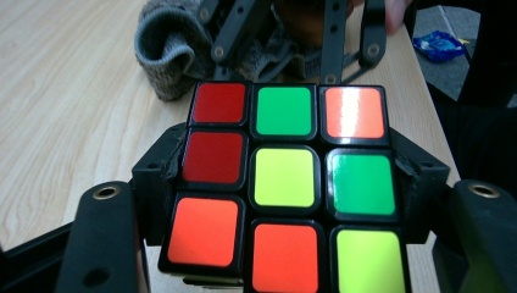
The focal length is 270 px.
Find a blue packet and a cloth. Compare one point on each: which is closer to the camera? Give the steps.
Blue packet: at (440, 47), depth ≈ 114.6 cm
Cloth: at (171, 55), depth ≈ 17.3 cm
Compare the depths: 17.3 < 114.6
Closer to the camera: cloth
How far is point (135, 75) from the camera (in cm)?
24.7
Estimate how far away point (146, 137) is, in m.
0.202
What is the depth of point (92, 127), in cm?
21.2
